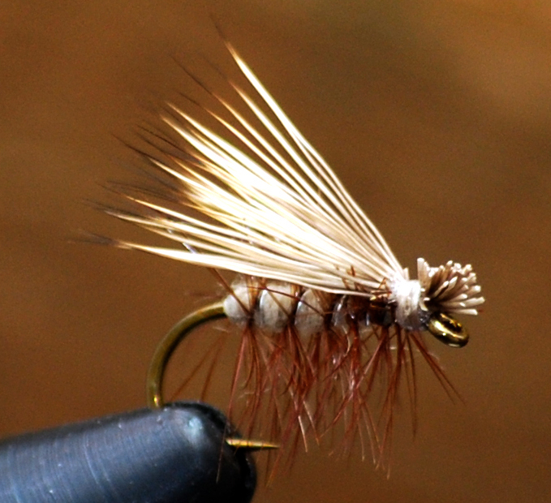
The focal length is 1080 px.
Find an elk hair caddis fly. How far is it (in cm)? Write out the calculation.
Location: (291, 275)
Edges: (168, 106), (392, 424)
Size in the image = √((392 - 168)² + (424 - 106)²) = 389 px
Real size ≈ 1.5 cm
Depth = focal length × real size / size in the image = 1080 × 1.5 / 389 = 4.2 cm
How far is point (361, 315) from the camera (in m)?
0.040
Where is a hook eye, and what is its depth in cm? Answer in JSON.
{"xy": [447, 330], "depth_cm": 3.9}
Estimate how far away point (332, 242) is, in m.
0.042
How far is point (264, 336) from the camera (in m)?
0.042
